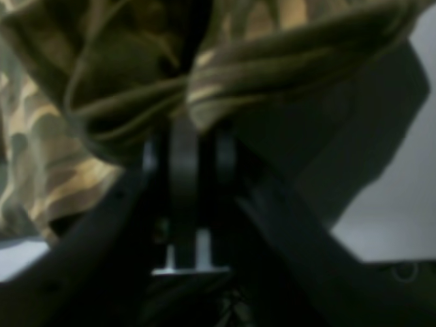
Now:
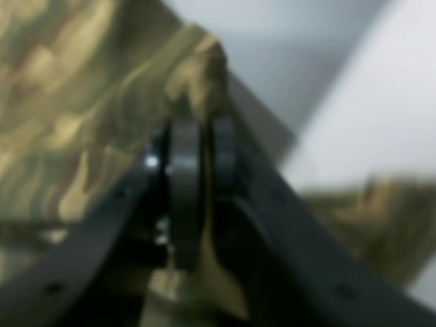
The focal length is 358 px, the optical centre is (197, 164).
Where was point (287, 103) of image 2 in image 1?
out of view
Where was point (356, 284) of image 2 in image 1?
on the gripper
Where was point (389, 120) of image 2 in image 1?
out of view
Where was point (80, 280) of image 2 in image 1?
on the gripper
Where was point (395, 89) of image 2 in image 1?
out of view
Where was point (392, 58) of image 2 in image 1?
out of view
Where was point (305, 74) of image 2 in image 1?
out of view
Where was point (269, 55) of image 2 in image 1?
out of view
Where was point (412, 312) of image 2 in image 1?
on the gripper
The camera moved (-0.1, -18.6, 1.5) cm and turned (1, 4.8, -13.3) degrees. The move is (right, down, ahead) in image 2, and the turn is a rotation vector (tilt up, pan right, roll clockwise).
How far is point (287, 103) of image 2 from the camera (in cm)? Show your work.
Same point in image 1: out of view, so can't triangulate
Depth by eye ~ 16.1 cm
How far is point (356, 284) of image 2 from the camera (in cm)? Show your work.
Same point in image 1: it moves with the camera, so can't triangulate
Depth by eye ~ 5.8 cm
